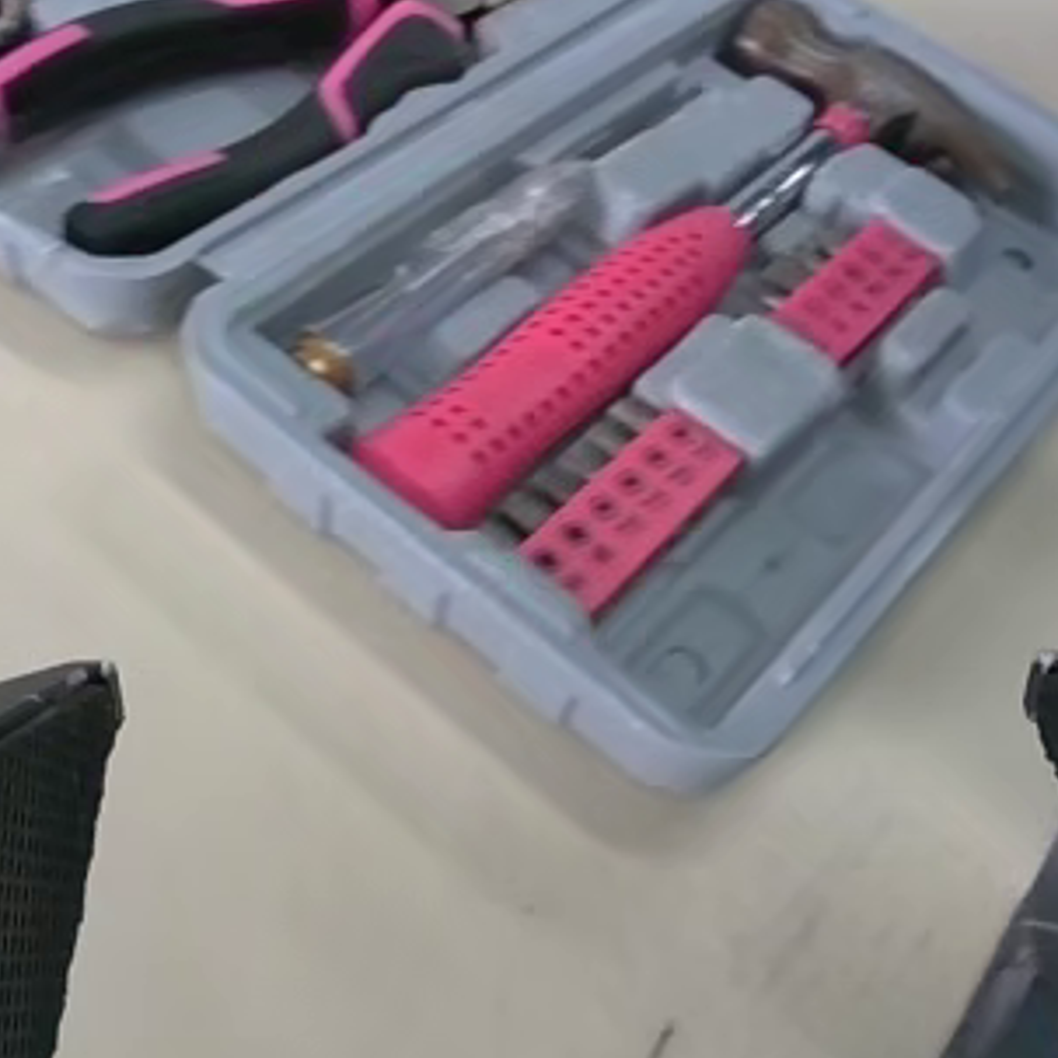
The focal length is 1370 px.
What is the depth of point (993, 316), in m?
0.28
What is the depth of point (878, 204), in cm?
28.0
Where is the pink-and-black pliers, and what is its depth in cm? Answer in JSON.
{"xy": [389, 22], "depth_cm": 28.2}
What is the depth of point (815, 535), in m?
0.23
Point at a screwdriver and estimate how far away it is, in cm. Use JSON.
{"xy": [466, 441], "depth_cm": 22.0}
